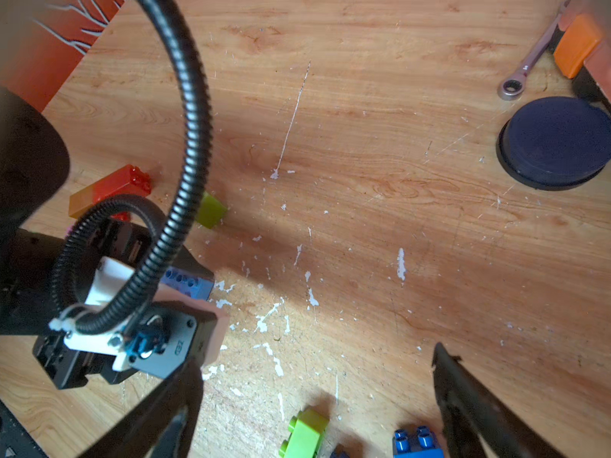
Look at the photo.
Q1. Going by depth from the camera, is the spot at pixel (231,355) the nearer one relative to the spot at pixel (117,99)? Yes or no?
A1. Yes

Q2. How far into the scene is the spot at pixel (338,105), counting from the camera? Give it in mm. Leave out the unit.
A2. 321

Q3. How much further away from here is the spot at pixel (380,196) than the spot at pixel (448,384)? Give it in mm. Leave out the unit.
A3. 181

Q4. Give me the range from the camera to the spot at pixel (258,27). Give it in mm. Leave out the unit.
A4. 423

Q5. Distance of the spot at pixel (46,435) from the lens? Give it in mm. Leave out the unit.
A5. 290

Q6. Next, the distance between the spot at pixel (338,105) and the spot at pixel (258,27). Give it in mm. Leave out the unit.
A6. 228

